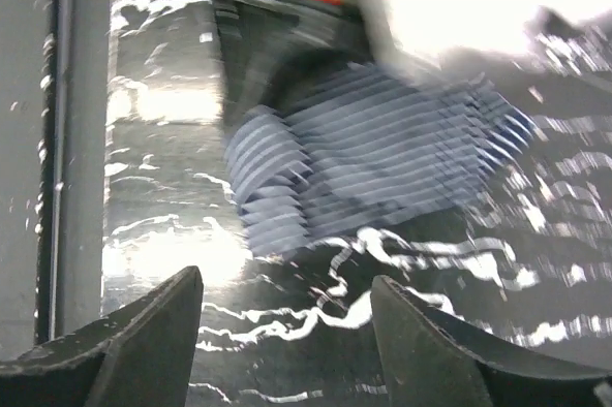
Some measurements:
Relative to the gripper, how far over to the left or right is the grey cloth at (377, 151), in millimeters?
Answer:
Right by 62 millimeters.
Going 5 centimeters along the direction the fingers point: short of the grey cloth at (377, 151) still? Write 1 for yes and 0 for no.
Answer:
1
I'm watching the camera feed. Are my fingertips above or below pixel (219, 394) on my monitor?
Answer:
Above.
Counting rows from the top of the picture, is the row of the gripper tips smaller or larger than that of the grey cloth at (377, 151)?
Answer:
Larger.
